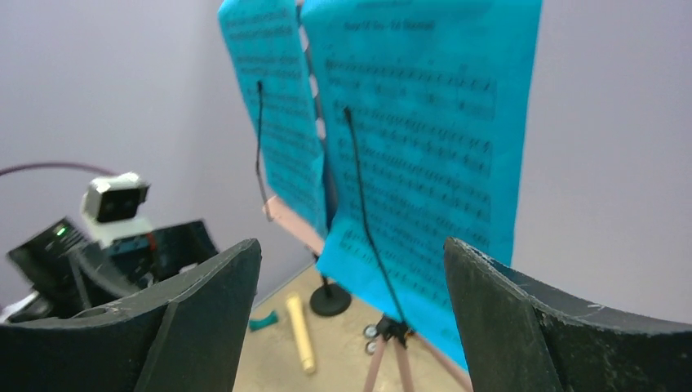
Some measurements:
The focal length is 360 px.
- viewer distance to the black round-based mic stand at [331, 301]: 93 centimeters
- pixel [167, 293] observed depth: 8 centimeters
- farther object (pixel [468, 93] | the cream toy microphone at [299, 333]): The cream toy microphone at [299, 333]
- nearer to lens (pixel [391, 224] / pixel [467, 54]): Pixel [467, 54]
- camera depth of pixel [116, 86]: 71 centimeters
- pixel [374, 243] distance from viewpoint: 36 centimeters
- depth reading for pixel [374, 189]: 32 centimeters
